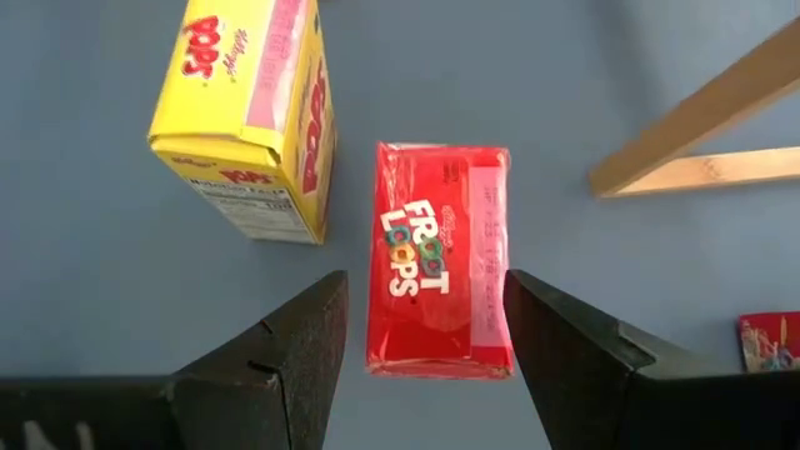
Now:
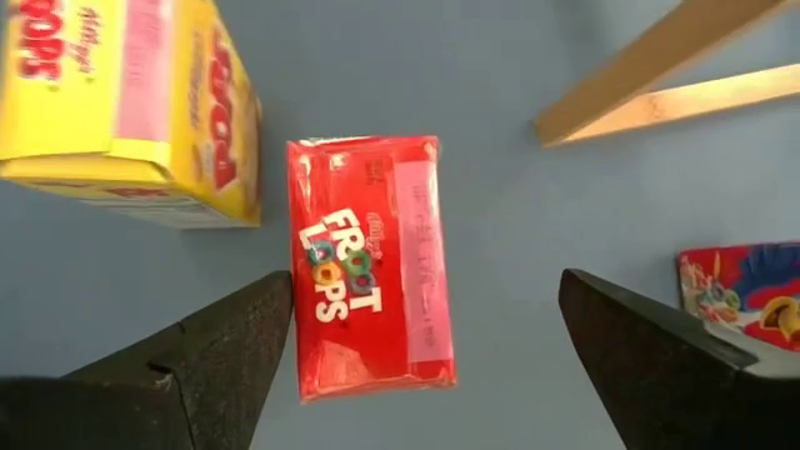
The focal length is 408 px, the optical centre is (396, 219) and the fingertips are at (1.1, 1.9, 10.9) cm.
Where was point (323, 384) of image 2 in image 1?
[388, 356]
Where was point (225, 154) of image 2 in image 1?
[312, 165]
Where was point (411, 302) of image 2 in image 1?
[476, 288]
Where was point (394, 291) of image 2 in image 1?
[461, 277]
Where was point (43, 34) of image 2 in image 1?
[205, 45]
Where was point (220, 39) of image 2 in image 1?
[322, 69]
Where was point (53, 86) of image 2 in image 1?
[205, 83]
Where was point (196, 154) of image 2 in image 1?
[297, 154]
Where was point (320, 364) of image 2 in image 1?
[388, 335]
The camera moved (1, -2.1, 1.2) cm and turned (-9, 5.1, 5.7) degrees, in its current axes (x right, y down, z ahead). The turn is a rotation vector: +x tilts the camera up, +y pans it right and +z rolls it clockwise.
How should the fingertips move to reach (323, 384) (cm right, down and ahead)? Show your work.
In image 1: (388, 356)
Lens distortion: small
Without the rotation = (388, 356) rotated by (9, -5.1, -5.7) degrees = (363, 290)
Disparity in y = 290 - 384 = -94 px
Pixels from centre = 290 - 219 = 71 px
Depth = (focal length · move down - pixels from centre · move ahead) / disparity = (408 · (-2.1) - 71 · 1.2) / (-94) = (-856.8 - 85.2) / (-94) = -942 / (-94) = 10.0 cm
Right of the camera = (x - centre x) · depth / focal length = (323 - 396) · 10.0 / 408 = -1.8 cm
Down from the camera = (y - centre y) · depth / focal length = (384 - 219) · 10.0 / 408 = 4.0 cm
Offset = (right, down, depth) - fingertips = (-1.8, 4.0, 10.0) - (1.1, 1.9, 10.9) = (-2.9, 2.1, -0.9) cm
Is that point where the fingertips would close? maybe
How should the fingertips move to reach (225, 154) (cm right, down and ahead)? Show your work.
In image 1: (312, 165)
Lens distortion: small
Without the rotation = (312, 165) rotated by (9, -5.1, -5.7) degrees = (261, 107)
Disparity in y = 107 - 154 = -47 px
Pixels from centre = 107 - 219 = -112 px
Depth = (focal length · move down - pixels from centre · move ahead) / disparity = (408 · (-2.1) - (-112) · 1.2) / (-47) = (-856.8 - (-134.4)) / (-47) = -722.4 / (-47) = 15.4 cm
Right of the camera = (x - centre x) · depth / focal length = (225 - 396) · 15.4 / 408 = -6.5 cm
Down from the camera = (y - centre y) · depth / focal length = (154 - 219) · 15.4 / 408 = -2.5 cm
Offset = (right, down, depth) - fingertips = (-6.5, -2.5, 15.4) - (1.1, 1.9, 10.9) = (-7.6, -4.4, 4.5) cm
Is that point where the fingertips would close? no
